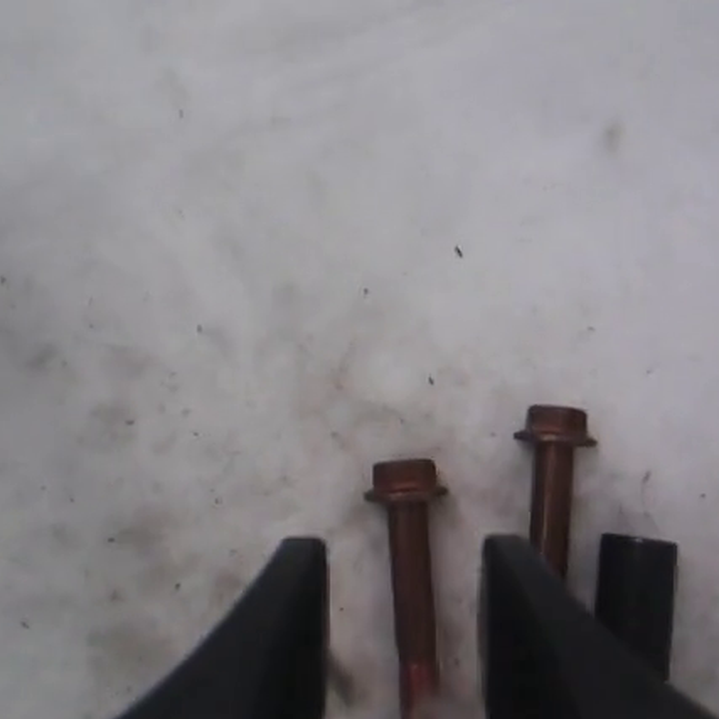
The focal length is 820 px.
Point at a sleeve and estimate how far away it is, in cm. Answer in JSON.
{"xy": [639, 590], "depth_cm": 19.0}
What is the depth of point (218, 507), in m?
0.206
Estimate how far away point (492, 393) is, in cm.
21.2
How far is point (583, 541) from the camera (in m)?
0.205
